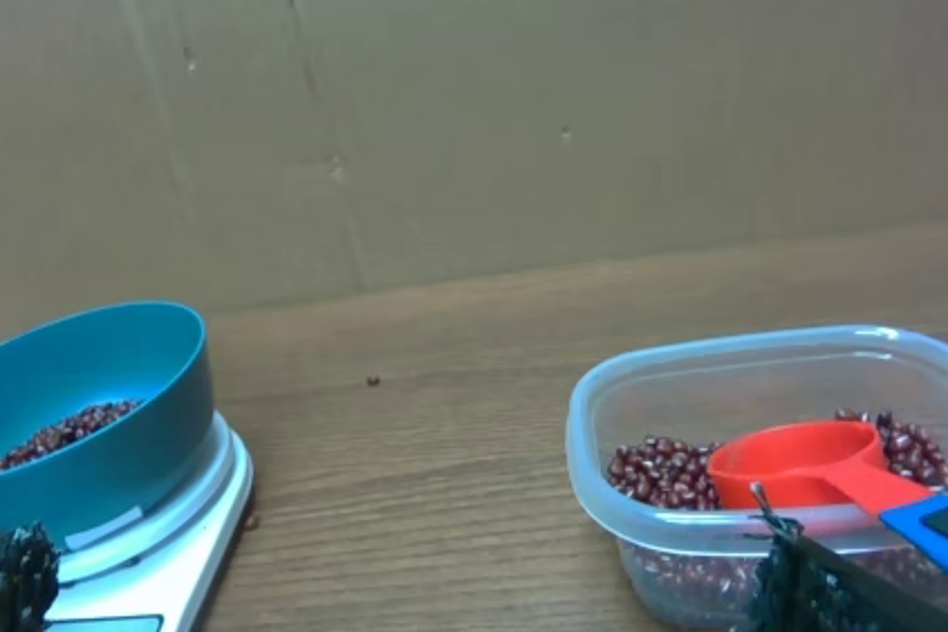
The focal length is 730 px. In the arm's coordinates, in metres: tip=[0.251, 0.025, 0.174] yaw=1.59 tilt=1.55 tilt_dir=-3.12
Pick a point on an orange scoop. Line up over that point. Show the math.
Orange scoop: at (812, 453)
Where the gripper would land: below the image
Offset right in the image ~ 0.132 m
Offset up in the image ~ 0.157 m
Image right, in the arm's axes = (cos(yaw), sin(yaw)) = (cos(1.59), sin(1.59)) = (-0.019, 1.000)
Image up, in the arm's axes = (-sin(yaw), cos(yaw)) = (-1.000, -0.019)
Move = offset right * image right + offset up * image up = 0.132 * (-0.019, 1.000) + 0.157 * (-1.000, -0.019) = (-0.160, 0.129) m
Target = tip + move = (0.251, 0.025) + (-0.160, 0.129) = (0.091, 0.154) m
Length of the move = sqrt((-0.160)**2 + 0.129**2) = 0.206 m
Lined up to begin with (within 0.02 m)? 0.206 >= 0.02, so no
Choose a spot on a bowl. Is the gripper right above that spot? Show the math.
Bowl: at (115, 352)
Where the gripper would land: below the image
Offset right in the image ~ -0.213 m
Offset up in the image ~ 0.322 m
Image right, in the arm's axes = (cos(yaw), sin(yaw)) = (cos(1.59), sin(1.59)) = (-0.019, 1.000)
Image up, in the arm's axes = (-sin(yaw), cos(yaw)) = (-1.000, -0.019)
Move = offset right * image right + offset up * image up = -0.213 * (-0.019, 1.000) + 0.322 * (-1.000, -0.019) = (-0.318, -0.219) m
Target = tip + move = (0.251, 0.025) + (-0.318, -0.219) = (-0.067, -0.194) m
Length of the move = sqrt((-0.318)**2 + (-0.219)**2) = 0.386 m
Lined up (within 0.02 m)? 0.386 >= 0.02, so no
